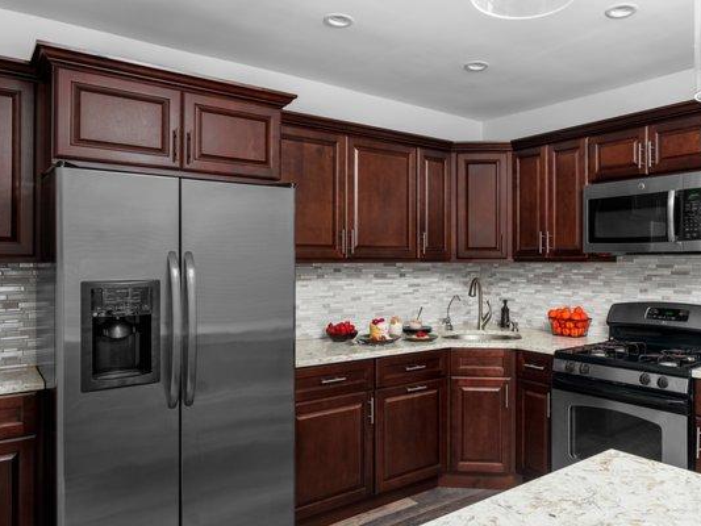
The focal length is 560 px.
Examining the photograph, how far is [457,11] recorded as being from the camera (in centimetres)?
256

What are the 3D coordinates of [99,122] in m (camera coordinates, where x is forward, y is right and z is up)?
(2.35, -1.04, 0.58)

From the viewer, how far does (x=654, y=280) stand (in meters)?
3.40

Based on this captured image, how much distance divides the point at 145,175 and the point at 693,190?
8.75ft

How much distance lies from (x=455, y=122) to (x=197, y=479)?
3202mm

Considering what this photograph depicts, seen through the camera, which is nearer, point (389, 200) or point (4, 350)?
point (4, 350)

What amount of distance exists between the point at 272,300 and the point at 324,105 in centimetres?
163

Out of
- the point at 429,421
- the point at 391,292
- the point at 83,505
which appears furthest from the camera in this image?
the point at 391,292

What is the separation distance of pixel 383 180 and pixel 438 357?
1.15 m

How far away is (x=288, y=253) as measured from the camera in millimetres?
2608

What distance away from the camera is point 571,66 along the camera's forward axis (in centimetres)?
323

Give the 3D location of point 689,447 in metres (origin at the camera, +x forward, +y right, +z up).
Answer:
(2.56, 1.59, -0.86)

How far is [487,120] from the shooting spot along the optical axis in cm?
451

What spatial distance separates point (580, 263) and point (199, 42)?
2.80 m

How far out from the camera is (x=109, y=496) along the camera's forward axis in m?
2.18

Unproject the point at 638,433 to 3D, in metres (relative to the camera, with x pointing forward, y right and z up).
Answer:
(2.77, 1.45, -0.86)

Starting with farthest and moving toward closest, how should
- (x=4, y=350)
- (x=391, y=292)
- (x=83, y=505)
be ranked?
1. (x=391, y=292)
2. (x=4, y=350)
3. (x=83, y=505)

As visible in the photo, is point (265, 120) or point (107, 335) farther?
point (265, 120)

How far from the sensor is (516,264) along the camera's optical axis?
4.23m

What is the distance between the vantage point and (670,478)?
1.26 m

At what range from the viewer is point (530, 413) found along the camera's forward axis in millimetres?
3334

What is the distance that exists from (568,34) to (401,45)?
2.79ft
